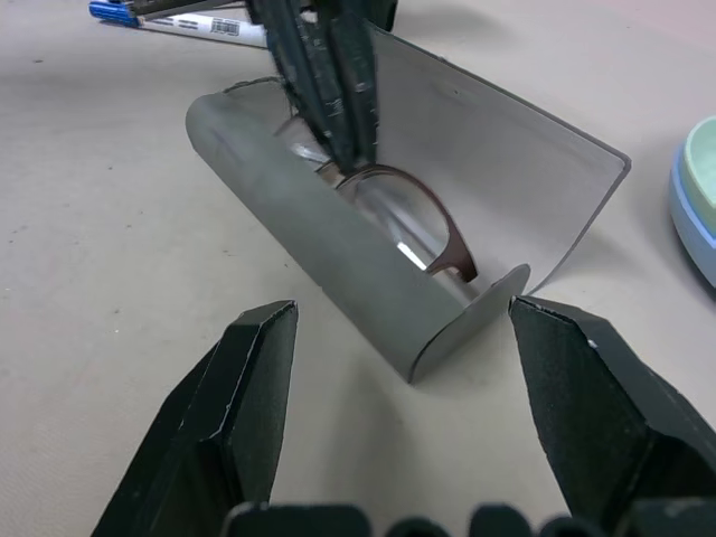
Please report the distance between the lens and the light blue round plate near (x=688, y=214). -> 17.4 cm
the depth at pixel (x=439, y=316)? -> 12.7 cm
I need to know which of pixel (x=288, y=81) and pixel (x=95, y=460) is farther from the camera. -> pixel (x=288, y=81)
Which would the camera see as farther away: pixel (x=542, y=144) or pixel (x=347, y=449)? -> pixel (x=542, y=144)
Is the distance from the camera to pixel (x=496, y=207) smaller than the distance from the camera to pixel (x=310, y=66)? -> no
